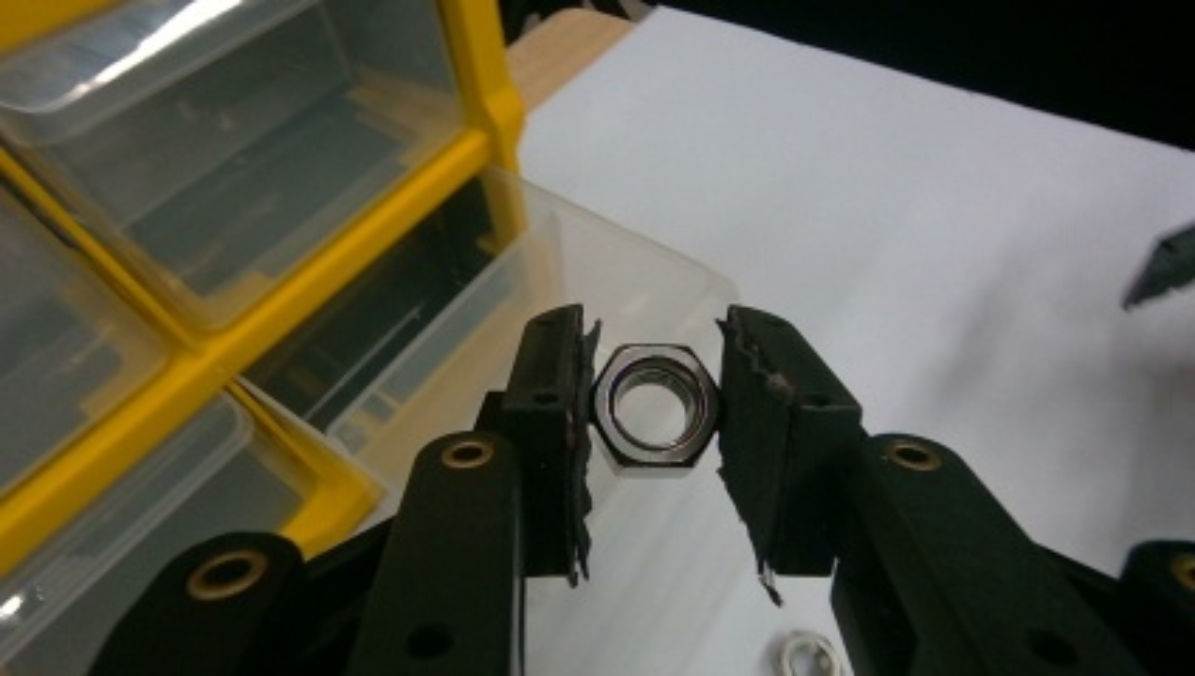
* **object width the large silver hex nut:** 2 cm
